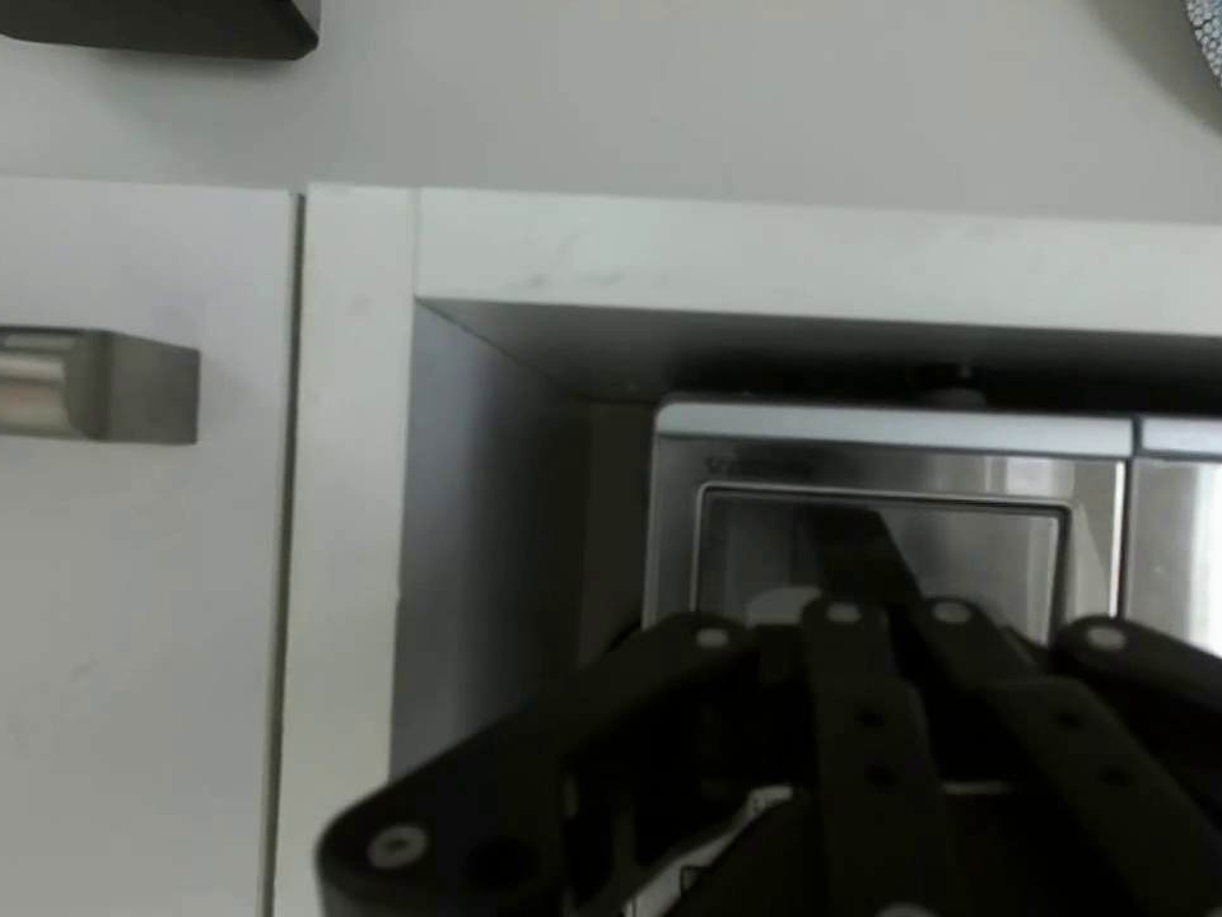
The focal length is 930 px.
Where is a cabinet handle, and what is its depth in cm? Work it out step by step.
Pixel: (69, 383)
Edges: (18, 433), (24, 329)
Apparent size = √((24 − 18)² + (433 − 329)²) = 104 px
Real size ≈ 1.4 cm
Distance = focal length × real size ÷ apparent size = 930 × 1.4 ÷ 104 = 12.5 cm
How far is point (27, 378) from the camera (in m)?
0.13
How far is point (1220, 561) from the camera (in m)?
0.16
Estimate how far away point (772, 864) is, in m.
0.09
